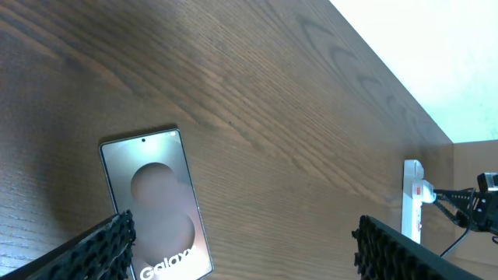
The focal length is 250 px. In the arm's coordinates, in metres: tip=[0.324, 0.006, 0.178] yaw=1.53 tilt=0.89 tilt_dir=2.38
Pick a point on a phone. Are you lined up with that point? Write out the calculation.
Phone: pixel (144, 160)
Going straight down, the gripper lands at: (126, 201)
Offset right in the picture: about 0.012 m
Offset up in the picture: about 0.038 m
Picture right, in the arm's axes = (cos(yaw), sin(yaw)) = (cos(1.53), sin(1.53)) = (0.041, 0.999)
Picture up, in the arm's axes = (-sin(yaw), cos(yaw)) = (-0.999, 0.041)
Move = offset right * picture right + offset up * picture up = 0.012 * (0.041, 0.999) + 0.038 * (-0.999, 0.041) = (-0.037, 0.014) m
Goal = tip + move = (0.324, 0.006) + (-0.037, 0.014) = (0.287, 0.020) m
Length of the move = sqrt((-0.037)^2 + 0.014^2) = 0.040 m
Lined up (within 0.02 m)? 0.040 >= 0.02, so no
